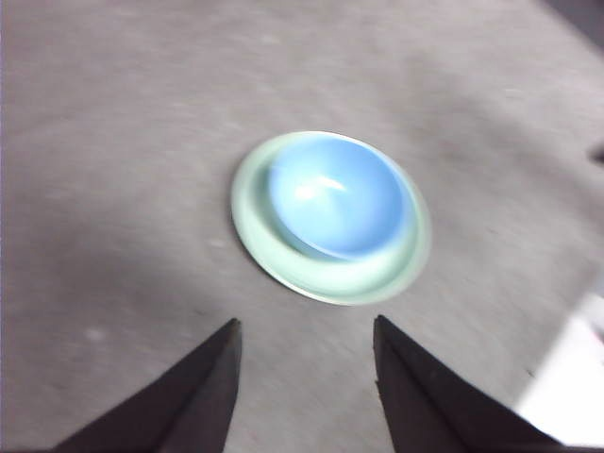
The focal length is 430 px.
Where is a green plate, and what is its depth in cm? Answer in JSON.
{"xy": [338, 282], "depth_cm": 41.8}
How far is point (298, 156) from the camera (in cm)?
43.8
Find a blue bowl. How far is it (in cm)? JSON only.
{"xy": [341, 198], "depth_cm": 46.6}
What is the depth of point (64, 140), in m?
0.41
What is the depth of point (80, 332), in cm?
33.8
